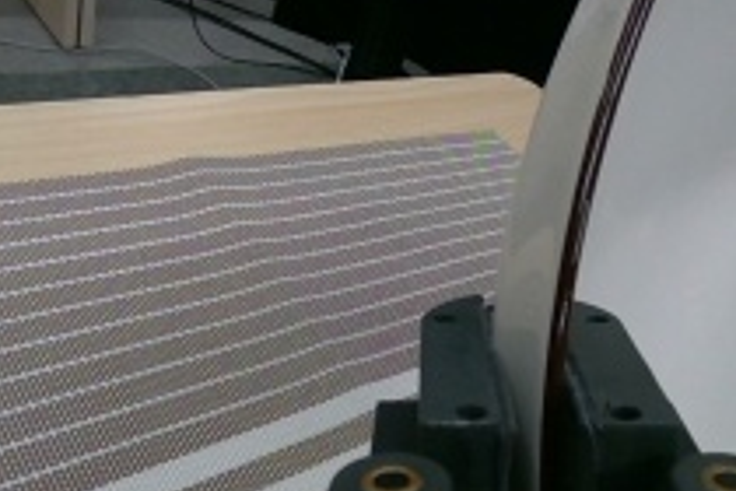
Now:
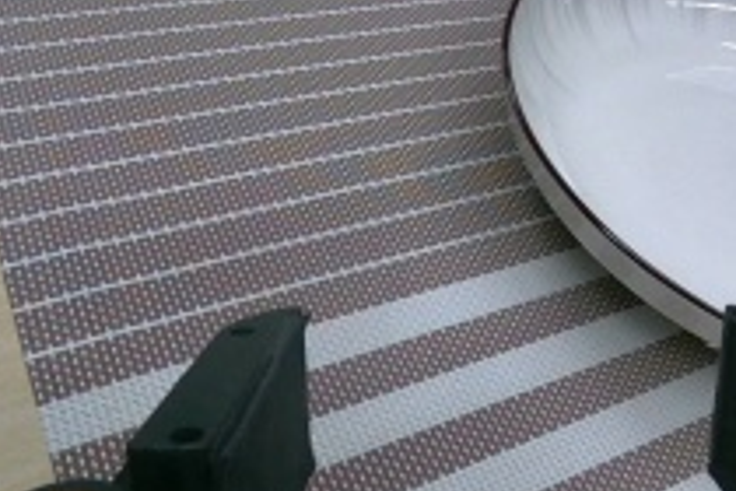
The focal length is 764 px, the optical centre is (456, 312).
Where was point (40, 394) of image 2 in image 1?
out of view
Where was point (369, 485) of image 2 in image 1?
out of view
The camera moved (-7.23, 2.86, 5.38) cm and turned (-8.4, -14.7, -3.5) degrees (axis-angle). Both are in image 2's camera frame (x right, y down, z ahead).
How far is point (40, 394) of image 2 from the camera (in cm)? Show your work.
Match in image 1: out of view, so can't triangulate
Estimated depth ≈ 15.7 cm
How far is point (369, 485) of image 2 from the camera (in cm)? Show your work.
Match in image 1: out of view, so can't triangulate
Estimated depth ≈ 16.0 cm
